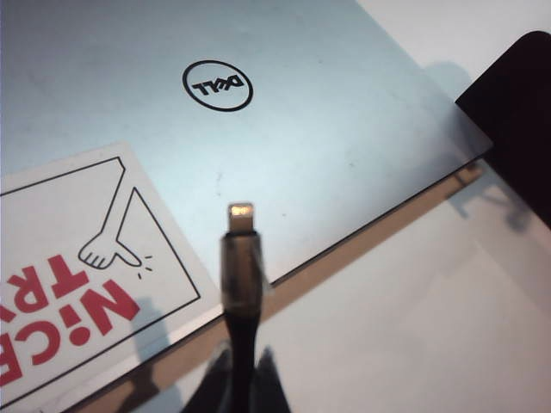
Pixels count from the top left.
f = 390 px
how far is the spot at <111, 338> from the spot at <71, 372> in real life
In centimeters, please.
1.6 cm
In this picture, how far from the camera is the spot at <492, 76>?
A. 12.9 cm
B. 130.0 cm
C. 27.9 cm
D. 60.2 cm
C.
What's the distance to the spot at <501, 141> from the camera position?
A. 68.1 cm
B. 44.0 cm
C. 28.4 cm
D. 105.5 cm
C.
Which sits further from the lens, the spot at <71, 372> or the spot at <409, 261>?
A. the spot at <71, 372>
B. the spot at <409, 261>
B.
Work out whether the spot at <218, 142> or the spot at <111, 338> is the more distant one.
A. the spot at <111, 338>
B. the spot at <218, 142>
B.
